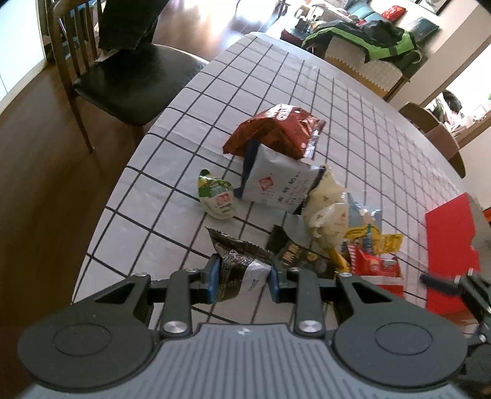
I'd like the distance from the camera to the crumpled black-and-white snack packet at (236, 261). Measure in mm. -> 129 mm
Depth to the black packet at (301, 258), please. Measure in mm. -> 195 mm
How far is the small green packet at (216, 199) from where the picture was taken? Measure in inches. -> 8.3 in
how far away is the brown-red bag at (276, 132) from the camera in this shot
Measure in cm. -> 21.0 cm
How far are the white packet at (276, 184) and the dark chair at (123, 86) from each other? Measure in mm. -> 691 mm
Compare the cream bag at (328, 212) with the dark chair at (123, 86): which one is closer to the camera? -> the cream bag
